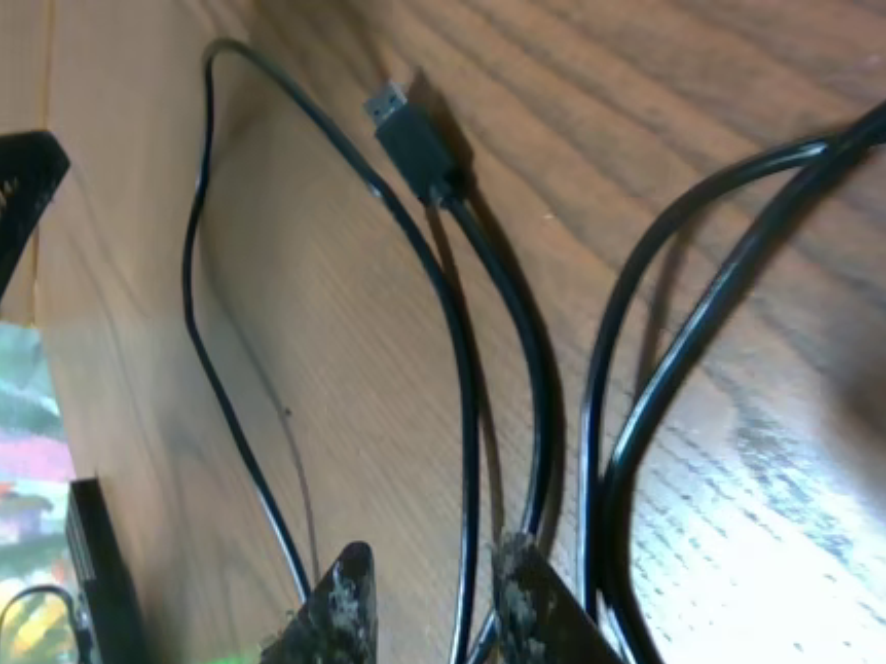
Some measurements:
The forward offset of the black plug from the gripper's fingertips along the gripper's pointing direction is 4.8 inches.
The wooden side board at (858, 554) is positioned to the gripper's right.
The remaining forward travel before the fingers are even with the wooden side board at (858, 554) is 0.6 inches.
